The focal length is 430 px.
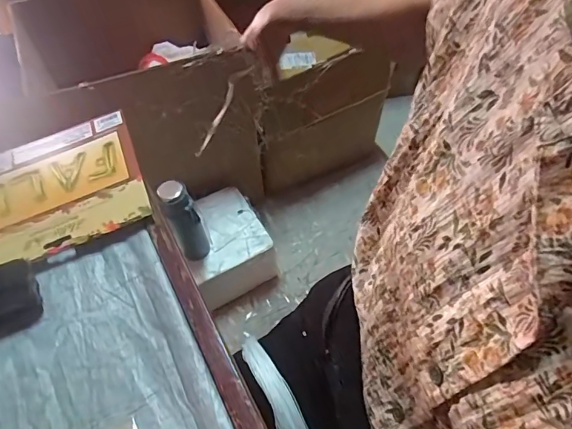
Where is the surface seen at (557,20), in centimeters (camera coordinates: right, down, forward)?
(13.6, -9.7, 21.2)

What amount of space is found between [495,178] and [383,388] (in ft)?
0.643

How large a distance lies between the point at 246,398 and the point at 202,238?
71.2 centimetres

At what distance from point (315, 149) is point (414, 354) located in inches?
39.74

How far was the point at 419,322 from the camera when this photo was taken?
27.4cm

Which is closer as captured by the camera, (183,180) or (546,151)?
(546,151)

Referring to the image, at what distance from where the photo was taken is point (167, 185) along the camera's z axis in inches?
34.62

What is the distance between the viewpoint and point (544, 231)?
18.2cm

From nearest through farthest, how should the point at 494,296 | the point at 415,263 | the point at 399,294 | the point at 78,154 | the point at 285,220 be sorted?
the point at 494,296 < the point at 415,263 < the point at 399,294 < the point at 78,154 < the point at 285,220

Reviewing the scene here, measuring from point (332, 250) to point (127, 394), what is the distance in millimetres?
926

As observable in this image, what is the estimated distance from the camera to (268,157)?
3.901ft

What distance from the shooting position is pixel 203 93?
3.085 ft

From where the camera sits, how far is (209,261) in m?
1.049

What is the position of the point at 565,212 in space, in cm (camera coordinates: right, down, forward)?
(11.6, -0.1, 17.7)

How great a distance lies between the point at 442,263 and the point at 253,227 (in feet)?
2.828

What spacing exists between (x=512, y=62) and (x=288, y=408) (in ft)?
1.386

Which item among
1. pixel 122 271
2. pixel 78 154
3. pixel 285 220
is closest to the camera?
pixel 122 271

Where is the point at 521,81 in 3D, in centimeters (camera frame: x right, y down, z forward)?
(12.5, -7.1, 22.6)

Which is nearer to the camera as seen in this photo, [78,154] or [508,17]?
[508,17]

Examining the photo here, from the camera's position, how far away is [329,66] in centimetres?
104.6

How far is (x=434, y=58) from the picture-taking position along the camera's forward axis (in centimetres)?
33.9

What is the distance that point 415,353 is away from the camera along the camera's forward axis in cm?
28.1

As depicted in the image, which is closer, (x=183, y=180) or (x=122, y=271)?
(x=122, y=271)
